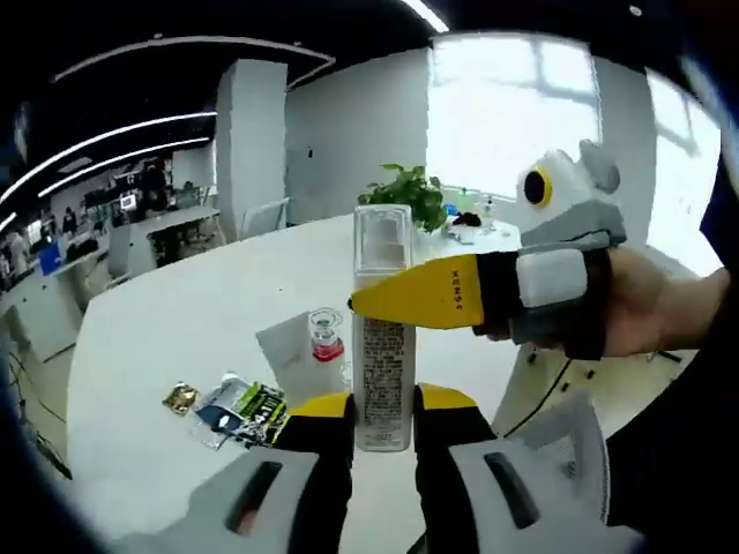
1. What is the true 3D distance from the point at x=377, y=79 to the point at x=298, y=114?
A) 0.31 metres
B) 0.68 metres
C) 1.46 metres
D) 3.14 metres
C
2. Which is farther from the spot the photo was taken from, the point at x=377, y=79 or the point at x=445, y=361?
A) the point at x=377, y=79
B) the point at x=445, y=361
A
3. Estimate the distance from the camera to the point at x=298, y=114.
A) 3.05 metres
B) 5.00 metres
A
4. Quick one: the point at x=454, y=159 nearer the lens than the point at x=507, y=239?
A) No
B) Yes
A
